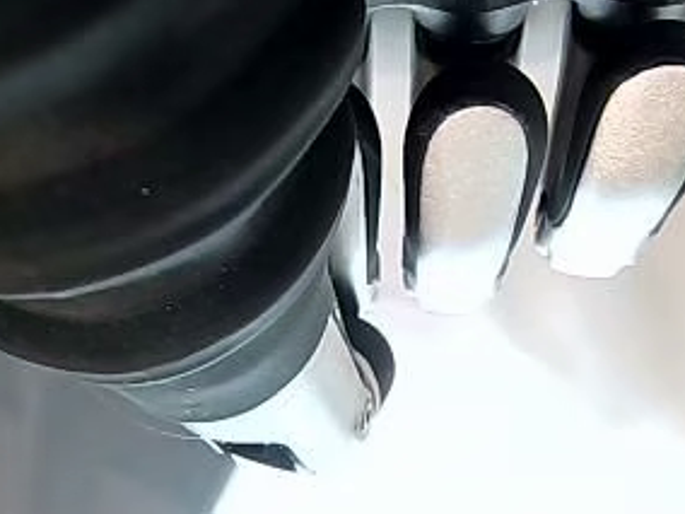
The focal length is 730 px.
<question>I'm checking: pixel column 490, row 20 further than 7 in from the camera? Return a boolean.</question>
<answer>False</answer>
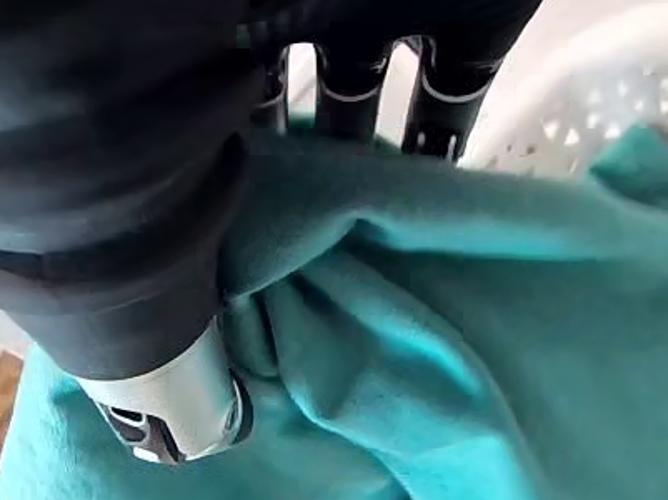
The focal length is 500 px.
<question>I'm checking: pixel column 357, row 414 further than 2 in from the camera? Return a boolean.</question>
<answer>True</answer>
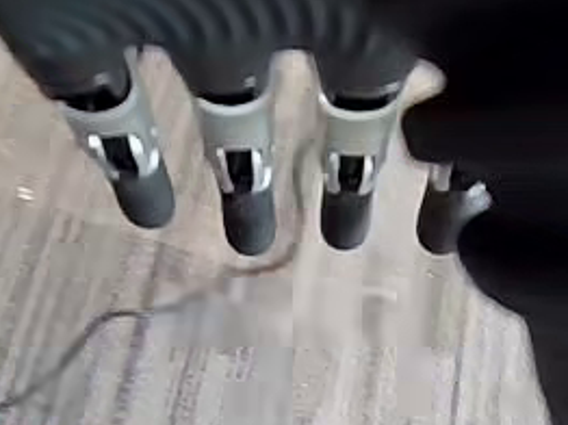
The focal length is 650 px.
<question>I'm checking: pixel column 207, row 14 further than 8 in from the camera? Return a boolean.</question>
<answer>False</answer>
